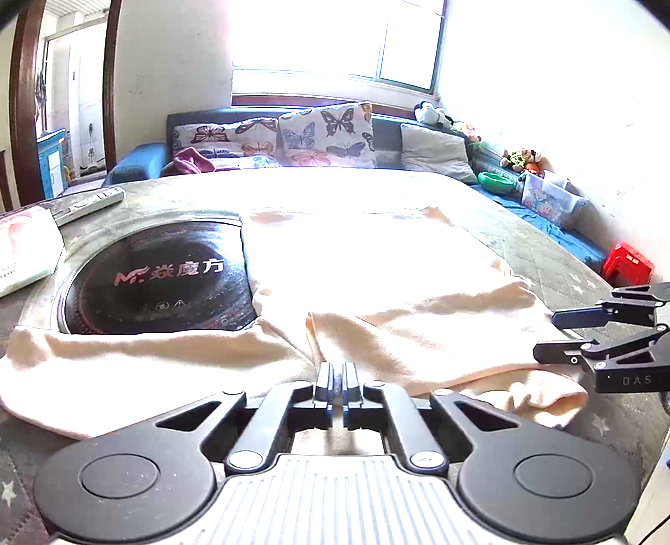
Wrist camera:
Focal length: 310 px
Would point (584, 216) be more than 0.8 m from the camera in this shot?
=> yes
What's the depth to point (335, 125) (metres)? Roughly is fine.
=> approx. 1.7 m
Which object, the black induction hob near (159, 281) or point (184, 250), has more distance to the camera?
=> point (184, 250)
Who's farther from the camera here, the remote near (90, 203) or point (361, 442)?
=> the remote near (90, 203)
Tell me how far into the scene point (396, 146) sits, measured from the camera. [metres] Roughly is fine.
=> approx. 2.0 m
